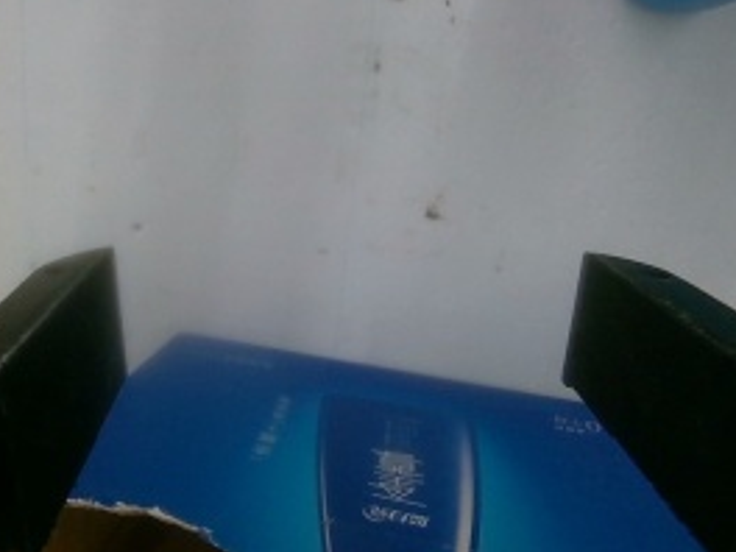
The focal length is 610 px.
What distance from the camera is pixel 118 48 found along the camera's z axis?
0.291 m

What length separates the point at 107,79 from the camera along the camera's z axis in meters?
0.294

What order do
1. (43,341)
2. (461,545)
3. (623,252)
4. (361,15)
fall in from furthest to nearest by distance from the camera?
1. (623,252)
2. (361,15)
3. (461,545)
4. (43,341)

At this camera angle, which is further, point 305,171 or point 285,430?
point 305,171

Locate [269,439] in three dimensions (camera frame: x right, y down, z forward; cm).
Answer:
(-3.9, 6.4, 23.4)

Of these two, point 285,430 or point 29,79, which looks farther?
point 29,79

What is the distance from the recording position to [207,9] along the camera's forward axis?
285 millimetres

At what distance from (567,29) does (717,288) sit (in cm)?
14.2

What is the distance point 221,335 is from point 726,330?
278 millimetres

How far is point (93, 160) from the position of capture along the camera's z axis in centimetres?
30.6

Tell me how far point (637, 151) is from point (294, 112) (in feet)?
0.528

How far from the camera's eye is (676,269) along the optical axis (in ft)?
1.014

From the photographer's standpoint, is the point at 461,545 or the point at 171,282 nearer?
the point at 461,545

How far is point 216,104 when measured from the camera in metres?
0.296

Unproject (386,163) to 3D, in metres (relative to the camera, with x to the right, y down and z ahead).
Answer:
(0.008, -0.056, 0.301)

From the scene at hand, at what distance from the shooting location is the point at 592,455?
26.9 cm

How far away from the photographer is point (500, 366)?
0.325 metres

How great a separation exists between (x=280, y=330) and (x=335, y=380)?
4.7 cm

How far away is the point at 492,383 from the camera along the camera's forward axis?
32.8 cm

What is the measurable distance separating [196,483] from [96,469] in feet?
0.113

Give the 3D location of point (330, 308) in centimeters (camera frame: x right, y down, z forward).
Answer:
(-2.1, 1.7, 32.1)

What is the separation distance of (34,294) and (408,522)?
0.511 ft

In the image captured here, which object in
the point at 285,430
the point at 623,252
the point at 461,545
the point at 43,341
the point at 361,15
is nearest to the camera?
the point at 43,341
